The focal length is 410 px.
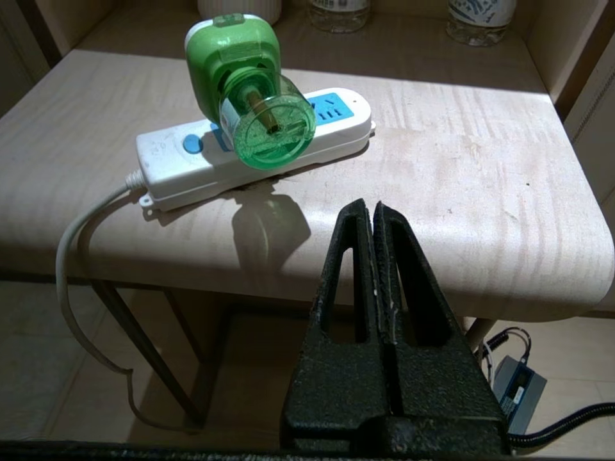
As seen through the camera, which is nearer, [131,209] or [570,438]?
[131,209]

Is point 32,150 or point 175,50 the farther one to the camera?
point 175,50

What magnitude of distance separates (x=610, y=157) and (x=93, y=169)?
0.771m

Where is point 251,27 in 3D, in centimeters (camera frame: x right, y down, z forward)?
(-3.0, -11.0, 22.5)

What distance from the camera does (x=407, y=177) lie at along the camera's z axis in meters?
0.315

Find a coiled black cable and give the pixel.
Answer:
(586,416)

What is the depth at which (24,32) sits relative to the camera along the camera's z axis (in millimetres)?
591

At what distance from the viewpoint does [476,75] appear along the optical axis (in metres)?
0.411

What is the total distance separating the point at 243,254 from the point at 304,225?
0.046 meters

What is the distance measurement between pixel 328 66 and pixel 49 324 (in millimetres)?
1062

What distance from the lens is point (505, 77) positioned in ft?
1.345

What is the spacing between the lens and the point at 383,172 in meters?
0.318

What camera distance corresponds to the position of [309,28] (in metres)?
0.469

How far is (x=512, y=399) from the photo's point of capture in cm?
91.8

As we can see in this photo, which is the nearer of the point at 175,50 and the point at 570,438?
the point at 175,50

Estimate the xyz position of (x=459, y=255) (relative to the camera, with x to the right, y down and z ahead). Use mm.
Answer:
(102, 16, 274)

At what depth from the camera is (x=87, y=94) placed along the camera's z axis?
378 millimetres

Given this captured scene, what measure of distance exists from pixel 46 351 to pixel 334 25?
1.050 meters
